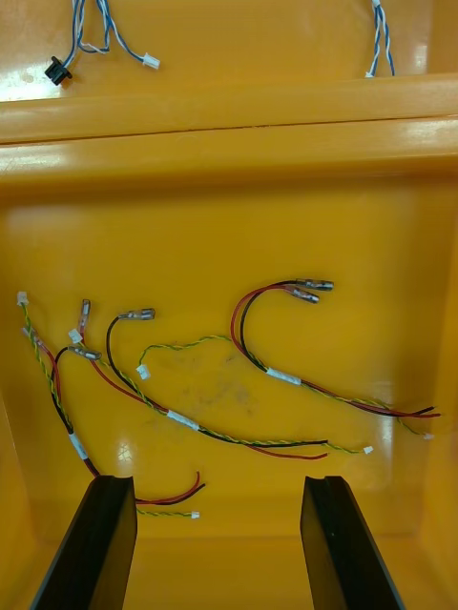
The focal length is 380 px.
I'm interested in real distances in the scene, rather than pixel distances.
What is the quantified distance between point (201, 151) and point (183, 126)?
0.47 inches

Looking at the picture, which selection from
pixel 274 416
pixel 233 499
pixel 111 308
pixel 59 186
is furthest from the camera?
pixel 233 499

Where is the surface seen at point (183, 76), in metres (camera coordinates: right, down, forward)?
(-0.020, -0.123, 0.201)

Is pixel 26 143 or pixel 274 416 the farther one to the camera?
pixel 274 416

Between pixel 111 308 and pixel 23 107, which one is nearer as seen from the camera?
pixel 23 107

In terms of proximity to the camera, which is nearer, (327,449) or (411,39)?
(411,39)

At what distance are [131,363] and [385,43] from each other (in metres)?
0.235

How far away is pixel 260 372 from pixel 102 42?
211mm

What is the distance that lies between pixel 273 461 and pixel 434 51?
269 mm

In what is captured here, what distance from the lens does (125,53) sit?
19.8 centimetres

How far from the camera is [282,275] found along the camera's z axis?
231 millimetres

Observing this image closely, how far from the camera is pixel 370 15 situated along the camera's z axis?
0.631 feet

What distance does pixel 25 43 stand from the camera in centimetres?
19.8

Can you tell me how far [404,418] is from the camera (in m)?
0.260

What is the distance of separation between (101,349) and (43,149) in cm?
13.1

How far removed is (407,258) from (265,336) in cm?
9.9

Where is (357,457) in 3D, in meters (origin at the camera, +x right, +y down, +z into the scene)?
(0.098, 0.111, 0.270)

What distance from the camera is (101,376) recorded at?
0.251 meters

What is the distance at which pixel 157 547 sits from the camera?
11.41 inches

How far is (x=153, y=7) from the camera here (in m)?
0.192

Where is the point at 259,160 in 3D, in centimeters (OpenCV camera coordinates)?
(1.6, -5.9, 15.4)

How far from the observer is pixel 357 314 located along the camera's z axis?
23.8cm

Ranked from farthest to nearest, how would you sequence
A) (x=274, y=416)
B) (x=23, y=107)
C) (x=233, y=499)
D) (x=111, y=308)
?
(x=233, y=499) → (x=274, y=416) → (x=111, y=308) → (x=23, y=107)
